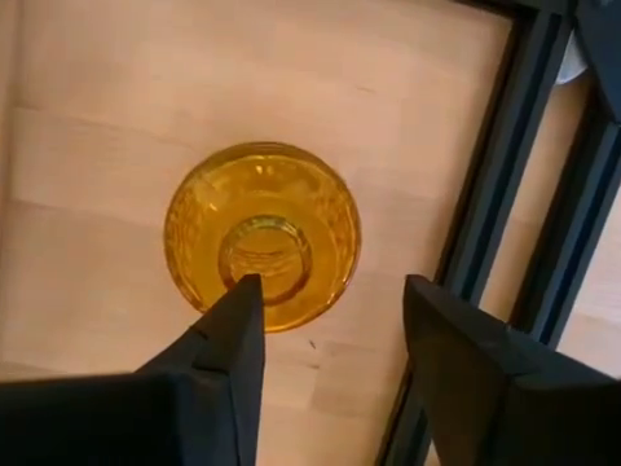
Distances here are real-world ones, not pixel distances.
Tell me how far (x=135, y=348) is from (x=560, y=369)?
22.4cm

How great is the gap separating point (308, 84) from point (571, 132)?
0.14 m

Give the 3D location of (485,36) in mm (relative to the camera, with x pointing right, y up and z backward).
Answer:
(90, 101, -218)

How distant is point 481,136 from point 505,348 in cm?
18.7

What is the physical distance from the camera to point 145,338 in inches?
9.23

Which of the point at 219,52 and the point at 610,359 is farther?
the point at 610,359

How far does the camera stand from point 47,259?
219 millimetres

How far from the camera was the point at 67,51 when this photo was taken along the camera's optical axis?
7.73 inches

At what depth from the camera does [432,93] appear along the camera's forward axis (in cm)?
22.2

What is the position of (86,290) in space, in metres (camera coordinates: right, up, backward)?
(-0.123, -0.031, -0.225)

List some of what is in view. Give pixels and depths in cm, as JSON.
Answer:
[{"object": "black frame rail", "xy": [489, 259], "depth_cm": 24.0}]

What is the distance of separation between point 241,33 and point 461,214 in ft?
0.50

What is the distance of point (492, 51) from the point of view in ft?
0.72

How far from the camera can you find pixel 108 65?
20.0cm

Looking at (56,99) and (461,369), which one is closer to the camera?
(461,369)

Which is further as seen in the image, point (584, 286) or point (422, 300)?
point (584, 286)

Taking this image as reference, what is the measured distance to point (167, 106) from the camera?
0.683 feet

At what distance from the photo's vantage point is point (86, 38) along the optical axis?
0.20 meters
